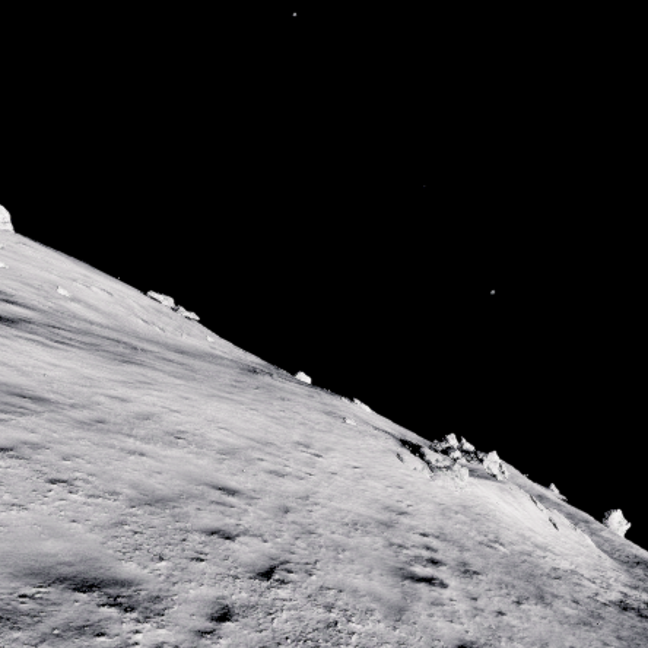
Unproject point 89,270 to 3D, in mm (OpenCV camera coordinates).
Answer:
(-13305, -2769, 28624)

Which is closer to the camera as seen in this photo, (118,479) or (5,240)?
(118,479)

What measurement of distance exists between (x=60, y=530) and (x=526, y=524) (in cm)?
1826

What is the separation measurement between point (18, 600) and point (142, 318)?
72.0 ft

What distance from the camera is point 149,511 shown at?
6705 mm

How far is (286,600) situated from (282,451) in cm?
714

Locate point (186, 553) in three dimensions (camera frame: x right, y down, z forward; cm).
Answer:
(-179, 303, 592)

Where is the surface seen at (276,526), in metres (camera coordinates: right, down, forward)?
(-0.83, 3.64, 8.01)

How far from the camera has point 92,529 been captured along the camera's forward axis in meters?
5.68

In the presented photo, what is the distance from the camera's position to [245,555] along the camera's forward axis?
6.50 metres

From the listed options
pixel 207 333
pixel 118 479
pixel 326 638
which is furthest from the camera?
pixel 207 333

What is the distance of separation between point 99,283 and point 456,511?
2097 centimetres

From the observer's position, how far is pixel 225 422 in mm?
13109

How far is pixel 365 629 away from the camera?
5754mm

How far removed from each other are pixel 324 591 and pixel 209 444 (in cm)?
549

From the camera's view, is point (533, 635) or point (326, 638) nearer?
point (326, 638)

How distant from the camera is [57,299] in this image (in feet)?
66.2

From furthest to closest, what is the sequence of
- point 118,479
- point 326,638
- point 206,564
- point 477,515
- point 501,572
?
point 477,515
point 501,572
point 118,479
point 206,564
point 326,638

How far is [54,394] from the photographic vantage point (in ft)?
33.0

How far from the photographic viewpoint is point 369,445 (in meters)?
17.3

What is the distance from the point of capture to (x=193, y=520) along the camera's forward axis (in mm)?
6970

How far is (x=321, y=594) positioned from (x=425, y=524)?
22.5 ft

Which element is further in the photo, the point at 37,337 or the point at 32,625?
the point at 37,337
